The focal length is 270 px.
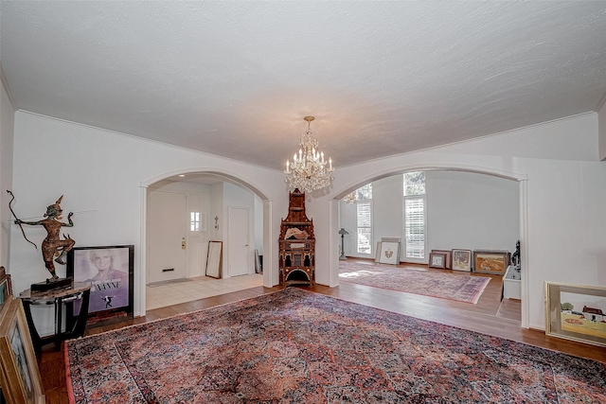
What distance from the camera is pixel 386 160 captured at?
5395mm

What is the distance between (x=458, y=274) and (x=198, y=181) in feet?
25.4

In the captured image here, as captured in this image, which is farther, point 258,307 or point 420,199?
point 420,199

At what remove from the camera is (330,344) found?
3221 mm

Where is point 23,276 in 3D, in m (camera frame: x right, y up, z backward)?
(-3.42, -0.91, -3.29)

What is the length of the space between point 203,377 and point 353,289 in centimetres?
400

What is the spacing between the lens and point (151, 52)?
209 cm

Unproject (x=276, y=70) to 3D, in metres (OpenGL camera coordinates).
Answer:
(-0.22, 1.14, -2.33)

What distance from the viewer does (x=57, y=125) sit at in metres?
3.57

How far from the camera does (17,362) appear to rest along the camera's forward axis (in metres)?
1.89

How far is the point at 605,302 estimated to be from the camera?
10.7 ft

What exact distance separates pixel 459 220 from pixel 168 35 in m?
9.23

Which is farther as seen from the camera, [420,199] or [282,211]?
[420,199]

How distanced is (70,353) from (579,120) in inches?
263

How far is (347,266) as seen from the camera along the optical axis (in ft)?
30.0

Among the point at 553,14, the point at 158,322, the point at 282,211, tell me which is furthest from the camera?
the point at 282,211

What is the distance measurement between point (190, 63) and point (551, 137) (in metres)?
4.52

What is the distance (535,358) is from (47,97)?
19.6 ft

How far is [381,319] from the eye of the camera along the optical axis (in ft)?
13.4

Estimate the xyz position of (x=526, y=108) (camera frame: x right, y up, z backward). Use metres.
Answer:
(2.62, 1.10, -3.15)

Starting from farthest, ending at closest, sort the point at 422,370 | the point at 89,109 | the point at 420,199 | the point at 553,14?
the point at 420,199
the point at 89,109
the point at 422,370
the point at 553,14

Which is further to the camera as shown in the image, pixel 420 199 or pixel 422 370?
pixel 420 199

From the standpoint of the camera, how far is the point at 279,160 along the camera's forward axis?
18.2 feet
